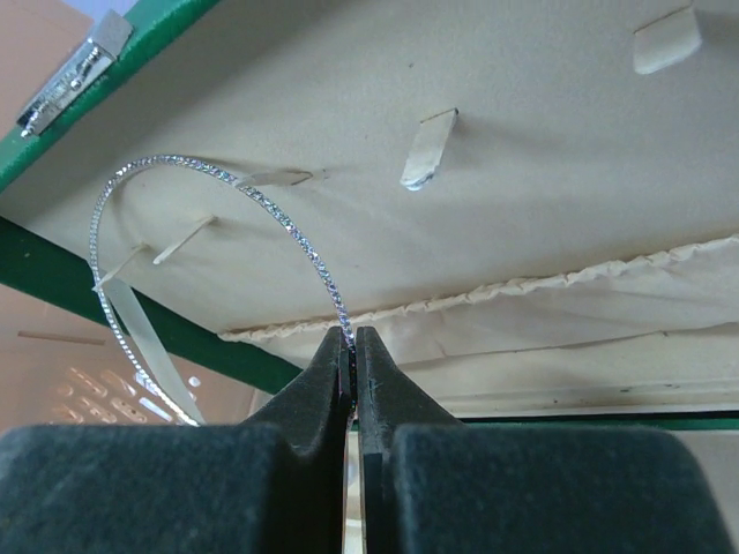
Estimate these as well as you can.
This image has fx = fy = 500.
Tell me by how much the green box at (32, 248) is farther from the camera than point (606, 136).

7.2 centimetres

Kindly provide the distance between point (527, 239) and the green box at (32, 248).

16.4 centimetres

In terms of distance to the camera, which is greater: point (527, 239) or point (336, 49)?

point (527, 239)

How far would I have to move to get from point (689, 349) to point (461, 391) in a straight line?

8.3 centimetres

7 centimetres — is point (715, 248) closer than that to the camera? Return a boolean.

false

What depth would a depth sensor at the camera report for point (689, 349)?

16.1 centimetres

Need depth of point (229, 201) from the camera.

13.8 centimetres

